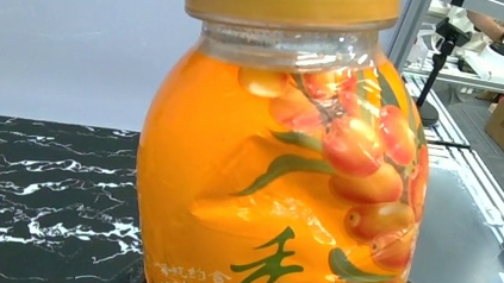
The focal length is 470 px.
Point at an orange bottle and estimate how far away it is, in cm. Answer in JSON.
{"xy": [282, 151], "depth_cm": 7.6}
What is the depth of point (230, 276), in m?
0.084
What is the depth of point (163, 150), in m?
0.084
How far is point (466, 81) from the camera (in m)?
1.320
